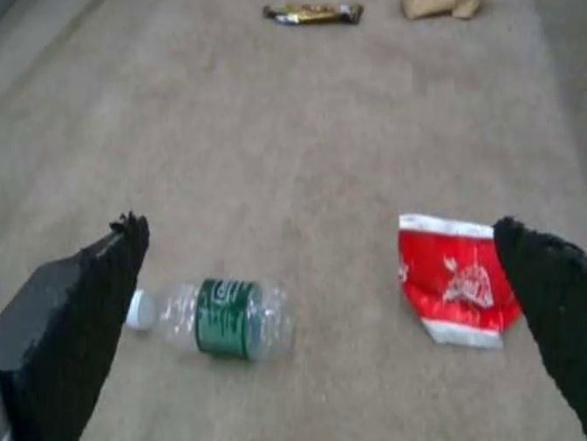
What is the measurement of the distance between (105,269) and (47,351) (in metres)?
0.024

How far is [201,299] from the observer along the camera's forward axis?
16.49 inches

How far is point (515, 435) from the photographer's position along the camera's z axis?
389 mm

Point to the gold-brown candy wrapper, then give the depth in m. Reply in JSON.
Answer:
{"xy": [314, 13], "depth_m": 0.864}

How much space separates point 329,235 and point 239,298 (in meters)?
0.165

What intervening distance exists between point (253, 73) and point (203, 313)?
44.8cm

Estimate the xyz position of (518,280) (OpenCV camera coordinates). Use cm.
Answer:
(6.0, 1.2, 11.4)

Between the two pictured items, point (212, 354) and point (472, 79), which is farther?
point (472, 79)

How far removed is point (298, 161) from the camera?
2.057ft

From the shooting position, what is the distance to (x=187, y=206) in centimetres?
58.6

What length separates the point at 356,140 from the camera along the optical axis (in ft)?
2.129

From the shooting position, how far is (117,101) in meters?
0.746

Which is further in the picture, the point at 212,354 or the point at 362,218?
the point at 362,218

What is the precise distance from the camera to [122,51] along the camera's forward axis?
0.854 metres

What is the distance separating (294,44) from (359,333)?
510 millimetres

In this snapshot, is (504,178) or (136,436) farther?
(504,178)

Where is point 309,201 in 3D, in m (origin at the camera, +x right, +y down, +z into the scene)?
(0.021, -0.019, 0.578)

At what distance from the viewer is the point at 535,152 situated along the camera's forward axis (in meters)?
0.611

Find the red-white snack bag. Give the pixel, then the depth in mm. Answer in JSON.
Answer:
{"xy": [458, 279], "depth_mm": 425}

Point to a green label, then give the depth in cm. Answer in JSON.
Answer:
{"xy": [212, 320], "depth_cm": 41.1}
